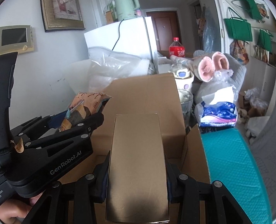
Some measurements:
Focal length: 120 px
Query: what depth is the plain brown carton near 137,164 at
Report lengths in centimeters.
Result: 8.6 centimeters.
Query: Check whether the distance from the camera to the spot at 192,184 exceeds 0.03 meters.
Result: Yes.
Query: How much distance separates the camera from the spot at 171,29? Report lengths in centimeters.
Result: 287.4 centimeters.
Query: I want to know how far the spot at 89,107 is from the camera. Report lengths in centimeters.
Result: 15.0 centimeters.
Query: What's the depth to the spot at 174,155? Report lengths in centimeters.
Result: 25.4 centimeters.
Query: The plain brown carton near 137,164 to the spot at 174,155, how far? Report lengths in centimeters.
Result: 19.6 centimeters.
